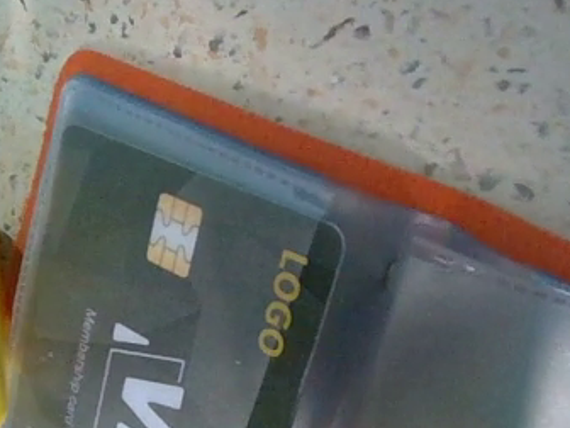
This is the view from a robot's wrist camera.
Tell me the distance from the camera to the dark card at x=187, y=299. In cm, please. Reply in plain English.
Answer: The depth of the dark card at x=187, y=299 is 11.0 centimetres.
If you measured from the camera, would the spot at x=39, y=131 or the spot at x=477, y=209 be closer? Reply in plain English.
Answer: Looking at the spot at x=39, y=131 and the spot at x=477, y=209, the camera sits closer to the spot at x=477, y=209.
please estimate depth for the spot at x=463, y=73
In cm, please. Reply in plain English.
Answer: From where the picture was taken, the spot at x=463, y=73 is about 9.1 centimetres away.
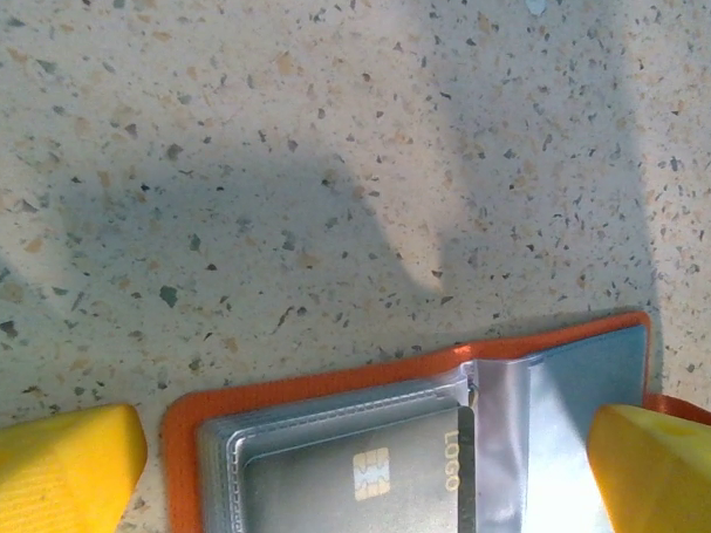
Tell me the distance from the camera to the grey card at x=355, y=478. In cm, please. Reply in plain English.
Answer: The depth of the grey card at x=355, y=478 is 10.0 centimetres.
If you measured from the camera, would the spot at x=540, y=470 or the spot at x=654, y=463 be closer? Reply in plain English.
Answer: Looking at the spot at x=540, y=470 and the spot at x=654, y=463, the camera sits closer to the spot at x=654, y=463.
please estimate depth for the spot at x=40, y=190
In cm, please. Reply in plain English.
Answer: From where the picture was taken, the spot at x=40, y=190 is about 8.2 centimetres away.
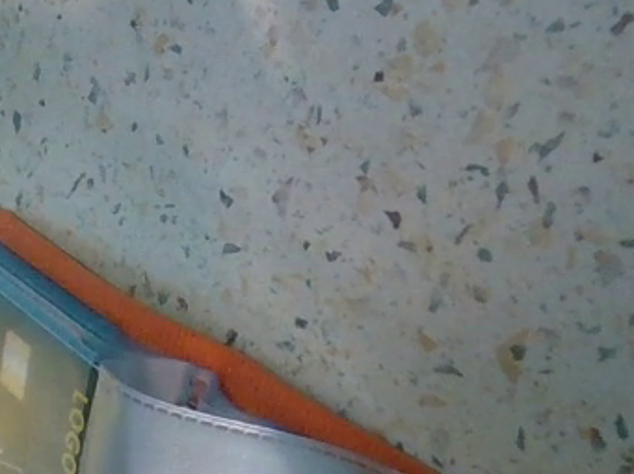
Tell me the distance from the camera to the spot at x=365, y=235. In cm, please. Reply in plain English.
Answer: The depth of the spot at x=365, y=235 is 9.7 centimetres.
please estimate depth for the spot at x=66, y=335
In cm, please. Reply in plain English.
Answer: From where the picture was taken, the spot at x=66, y=335 is about 12.3 centimetres away.
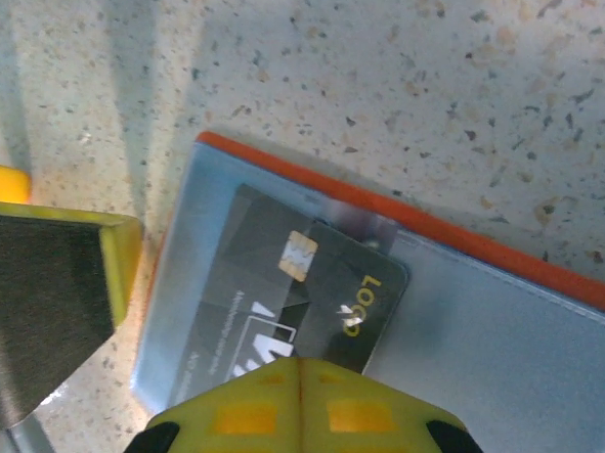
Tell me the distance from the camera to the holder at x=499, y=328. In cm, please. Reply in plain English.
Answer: The depth of the holder at x=499, y=328 is 8.8 centimetres.
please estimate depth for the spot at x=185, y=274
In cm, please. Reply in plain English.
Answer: From where the picture was taken, the spot at x=185, y=274 is about 13.6 centimetres away.
